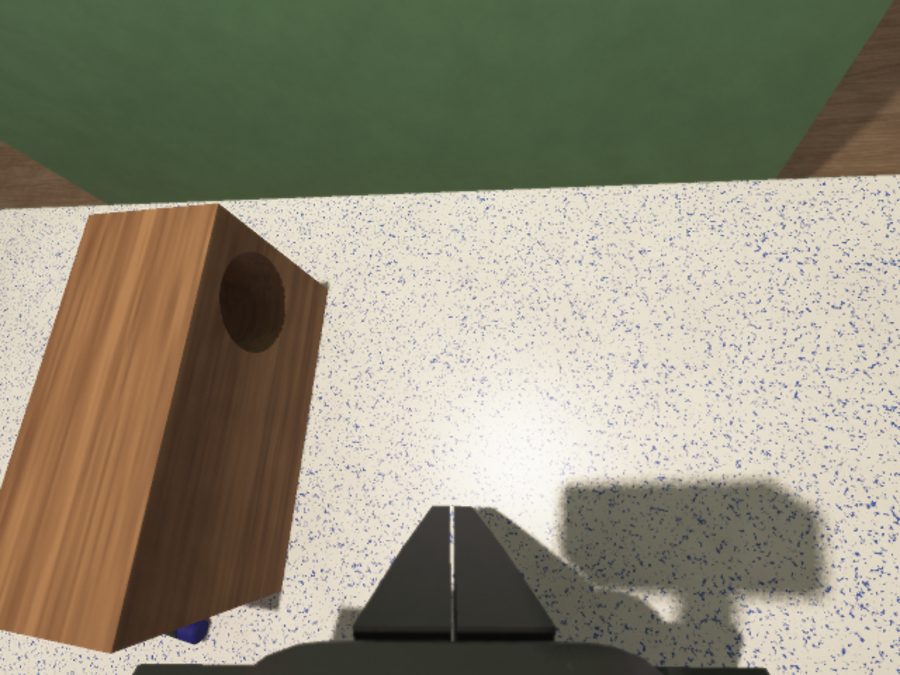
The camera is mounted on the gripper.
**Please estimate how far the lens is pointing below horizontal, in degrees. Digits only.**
68

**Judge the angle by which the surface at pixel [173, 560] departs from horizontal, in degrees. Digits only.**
90

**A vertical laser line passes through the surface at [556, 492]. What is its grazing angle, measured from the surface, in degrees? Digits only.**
90

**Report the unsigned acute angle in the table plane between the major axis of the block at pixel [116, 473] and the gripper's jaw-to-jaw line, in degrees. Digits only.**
86

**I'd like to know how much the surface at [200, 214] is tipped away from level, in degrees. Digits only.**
0

